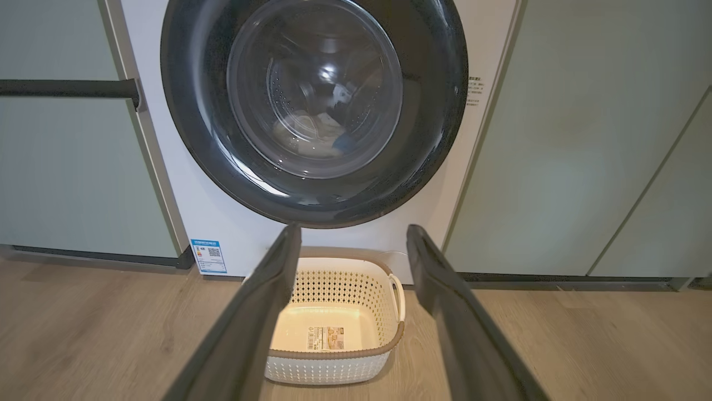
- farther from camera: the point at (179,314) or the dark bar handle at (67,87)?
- My answer is the point at (179,314).
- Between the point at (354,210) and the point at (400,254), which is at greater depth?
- The point at (400,254) lies farther out.
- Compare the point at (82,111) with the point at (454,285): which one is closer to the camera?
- The point at (454,285) sits closer.
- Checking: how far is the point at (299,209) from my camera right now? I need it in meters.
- It's 0.543 m away.
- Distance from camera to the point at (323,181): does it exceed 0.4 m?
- Yes
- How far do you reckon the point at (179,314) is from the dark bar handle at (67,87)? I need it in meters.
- Around 0.520 m, point to point.
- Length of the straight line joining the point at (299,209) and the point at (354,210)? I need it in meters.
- That's roughly 0.109 m.
